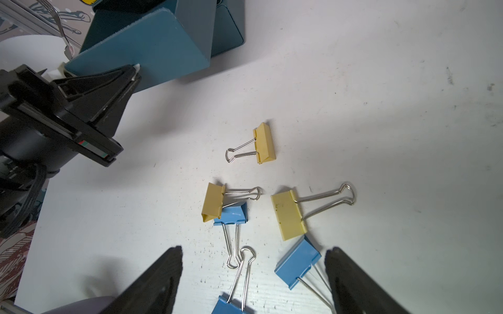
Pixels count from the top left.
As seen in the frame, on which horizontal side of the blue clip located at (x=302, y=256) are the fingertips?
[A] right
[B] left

[B] left

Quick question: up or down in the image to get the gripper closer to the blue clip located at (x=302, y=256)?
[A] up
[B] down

[B] down

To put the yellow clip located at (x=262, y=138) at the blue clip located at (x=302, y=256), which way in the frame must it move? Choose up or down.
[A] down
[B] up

[A] down

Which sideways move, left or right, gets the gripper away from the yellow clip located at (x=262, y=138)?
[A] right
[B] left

[B] left

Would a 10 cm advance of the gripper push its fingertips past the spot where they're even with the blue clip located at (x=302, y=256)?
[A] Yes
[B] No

[A] Yes

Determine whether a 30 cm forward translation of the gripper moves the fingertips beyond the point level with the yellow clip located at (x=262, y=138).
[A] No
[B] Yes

[B] Yes

